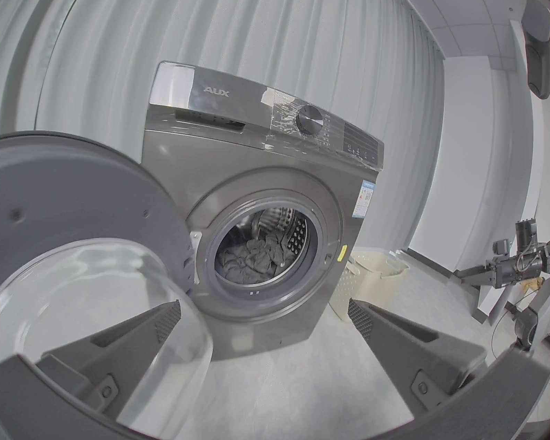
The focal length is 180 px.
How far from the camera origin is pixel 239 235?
0.679m

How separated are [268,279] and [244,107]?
0.503 m

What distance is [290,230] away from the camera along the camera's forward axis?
0.624 m

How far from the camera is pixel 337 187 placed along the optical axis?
1.431 ft

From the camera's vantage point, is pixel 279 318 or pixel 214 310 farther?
pixel 279 318

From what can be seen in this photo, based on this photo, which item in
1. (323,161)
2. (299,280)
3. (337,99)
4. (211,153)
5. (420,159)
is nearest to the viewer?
(211,153)

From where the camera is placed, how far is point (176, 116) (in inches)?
9.39

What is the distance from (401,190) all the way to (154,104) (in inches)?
81.03

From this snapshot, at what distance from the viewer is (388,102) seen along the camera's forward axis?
112.8cm

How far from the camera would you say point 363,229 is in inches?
61.27

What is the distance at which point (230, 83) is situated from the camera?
253mm

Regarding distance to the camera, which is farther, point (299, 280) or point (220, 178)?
point (299, 280)

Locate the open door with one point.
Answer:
(32, 225)

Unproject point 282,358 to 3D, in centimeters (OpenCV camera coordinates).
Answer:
(3.9, 55.8, 61.8)

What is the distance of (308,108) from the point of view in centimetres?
31.7

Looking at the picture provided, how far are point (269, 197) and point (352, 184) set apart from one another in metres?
0.237

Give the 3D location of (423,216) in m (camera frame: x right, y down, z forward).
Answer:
(1.967, -0.028, 1.993)

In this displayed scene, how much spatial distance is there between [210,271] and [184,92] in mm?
356
